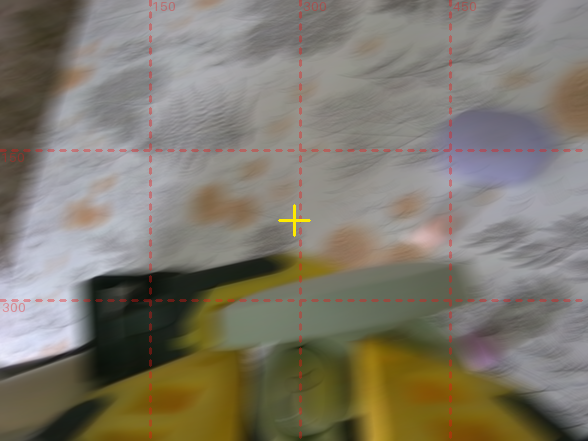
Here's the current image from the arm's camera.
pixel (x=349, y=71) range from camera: 0.29 m.
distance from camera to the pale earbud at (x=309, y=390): 0.09 m.
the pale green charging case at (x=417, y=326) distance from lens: 0.09 m.
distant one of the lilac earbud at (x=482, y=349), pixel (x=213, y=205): Pixel (x=213, y=205).
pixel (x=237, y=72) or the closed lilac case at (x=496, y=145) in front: The closed lilac case at (x=496, y=145).
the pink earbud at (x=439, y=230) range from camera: 0.22 m.
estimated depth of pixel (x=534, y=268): 0.20 m.
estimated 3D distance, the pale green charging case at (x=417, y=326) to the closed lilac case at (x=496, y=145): 0.15 m.
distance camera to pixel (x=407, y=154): 0.25 m.
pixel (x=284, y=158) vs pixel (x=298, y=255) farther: Pixel (x=284, y=158).
